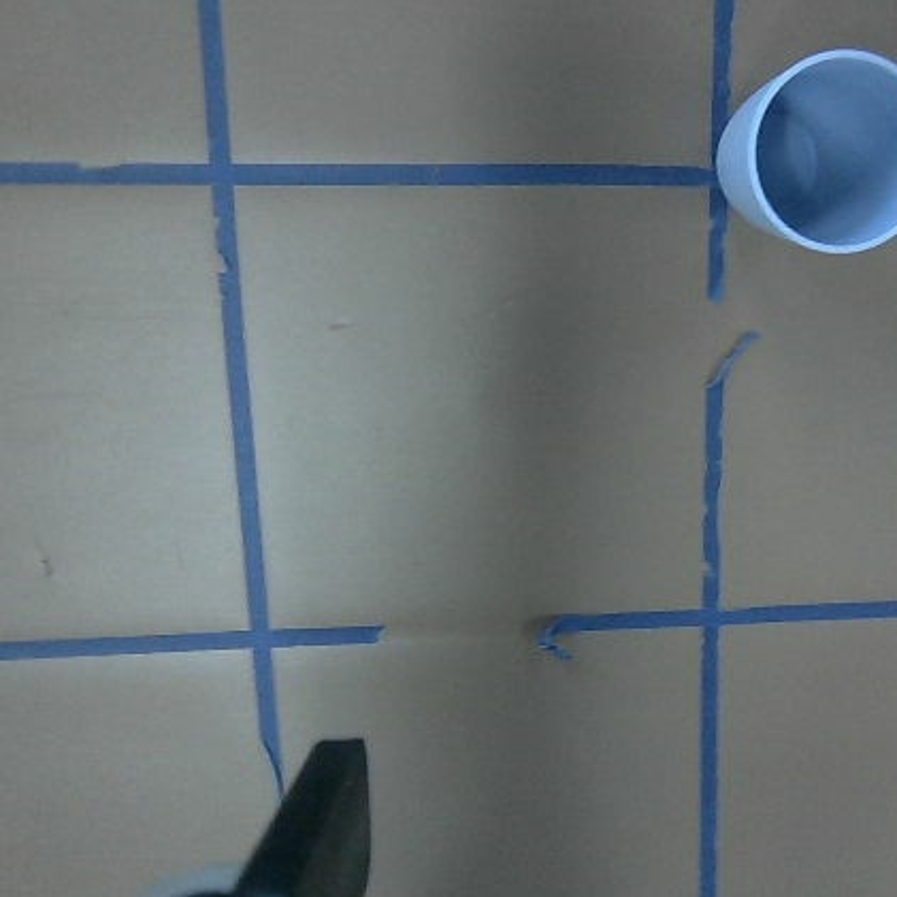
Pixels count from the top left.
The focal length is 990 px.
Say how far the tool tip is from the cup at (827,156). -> Approx. 38.8 centimetres
